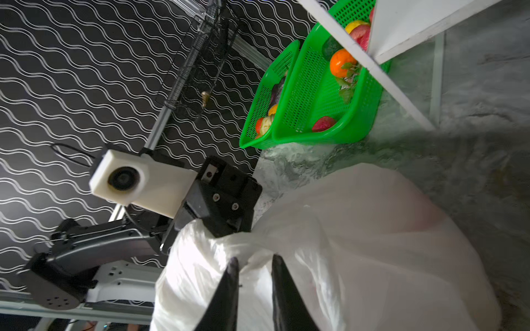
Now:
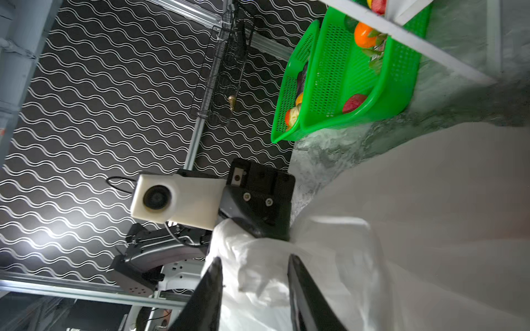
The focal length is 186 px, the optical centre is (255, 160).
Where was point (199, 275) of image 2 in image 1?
[142, 281]
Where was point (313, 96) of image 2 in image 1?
[287, 109]
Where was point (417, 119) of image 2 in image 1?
[373, 148]
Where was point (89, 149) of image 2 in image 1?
[11, 115]
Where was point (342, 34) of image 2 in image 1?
[319, 59]
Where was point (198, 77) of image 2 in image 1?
[170, 64]
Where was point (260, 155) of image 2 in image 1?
[226, 158]
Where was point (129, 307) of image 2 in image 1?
[37, 319]
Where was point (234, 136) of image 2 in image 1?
[201, 134]
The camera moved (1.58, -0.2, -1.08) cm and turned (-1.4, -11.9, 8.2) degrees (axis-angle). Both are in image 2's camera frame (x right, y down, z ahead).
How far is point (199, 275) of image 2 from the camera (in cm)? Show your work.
Match in image 1: (142, 281)
Lens distortion: small, but non-square pixels can throw off triangulation
Depth ≈ 42.7 cm
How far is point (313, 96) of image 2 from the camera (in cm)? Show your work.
Match in image 1: (287, 109)
Lens distortion: small
Corrected for the turn = (287, 109) rotated by (1.4, 11.9, -8.2) degrees = (320, 94)
Disparity in x = 320 - 313 = 7 px, too small to triangulate
Depth ≈ 51.2 cm
